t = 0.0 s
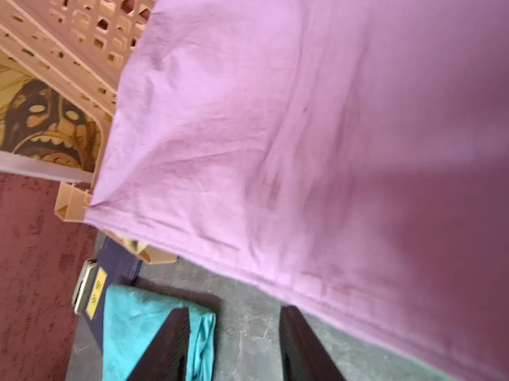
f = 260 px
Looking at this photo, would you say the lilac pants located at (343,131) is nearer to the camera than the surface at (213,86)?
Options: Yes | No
Yes
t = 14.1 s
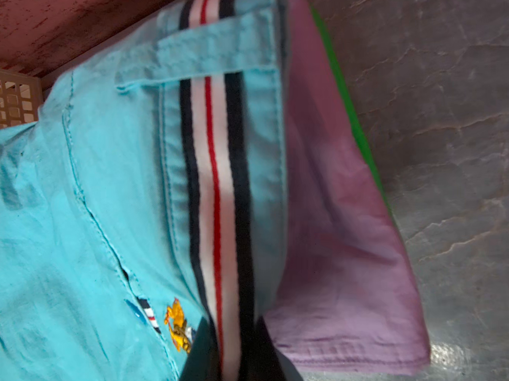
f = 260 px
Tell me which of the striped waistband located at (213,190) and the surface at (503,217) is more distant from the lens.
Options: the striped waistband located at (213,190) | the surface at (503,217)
the surface at (503,217)
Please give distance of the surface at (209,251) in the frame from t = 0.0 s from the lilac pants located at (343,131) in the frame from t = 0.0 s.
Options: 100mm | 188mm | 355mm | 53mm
100mm
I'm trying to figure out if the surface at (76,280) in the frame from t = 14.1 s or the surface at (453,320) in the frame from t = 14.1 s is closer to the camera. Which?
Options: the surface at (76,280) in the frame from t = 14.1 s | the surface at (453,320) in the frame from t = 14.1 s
the surface at (76,280) in the frame from t = 14.1 s
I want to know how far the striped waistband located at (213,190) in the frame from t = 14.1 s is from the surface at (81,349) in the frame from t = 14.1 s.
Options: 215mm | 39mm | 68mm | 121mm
215mm
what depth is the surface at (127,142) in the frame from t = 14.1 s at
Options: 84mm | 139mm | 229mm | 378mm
84mm
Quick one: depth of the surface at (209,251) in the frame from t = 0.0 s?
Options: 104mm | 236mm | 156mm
156mm
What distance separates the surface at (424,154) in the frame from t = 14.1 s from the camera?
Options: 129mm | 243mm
243mm
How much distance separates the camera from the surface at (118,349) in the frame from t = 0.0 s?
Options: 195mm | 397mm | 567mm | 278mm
397mm
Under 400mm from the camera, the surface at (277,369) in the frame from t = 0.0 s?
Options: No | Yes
Yes
